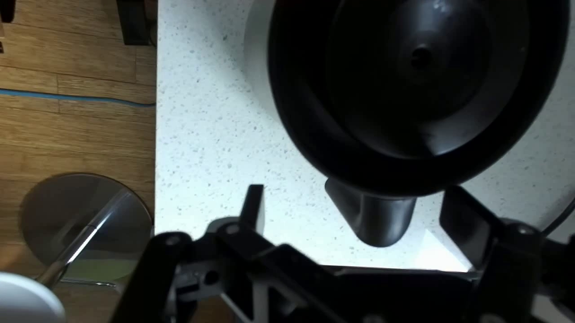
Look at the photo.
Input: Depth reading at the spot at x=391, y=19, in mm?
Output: 127 millimeters or so.
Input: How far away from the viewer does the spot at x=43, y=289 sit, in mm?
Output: Approximately 750 millimeters.
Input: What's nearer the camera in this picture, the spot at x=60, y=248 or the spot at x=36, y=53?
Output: The spot at x=36, y=53 is closest.
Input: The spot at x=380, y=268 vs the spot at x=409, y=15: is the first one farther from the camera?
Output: Yes.
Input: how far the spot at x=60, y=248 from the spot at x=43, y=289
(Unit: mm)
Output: roughly 640 millimeters
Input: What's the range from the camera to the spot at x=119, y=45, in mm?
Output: 1077 millimeters.
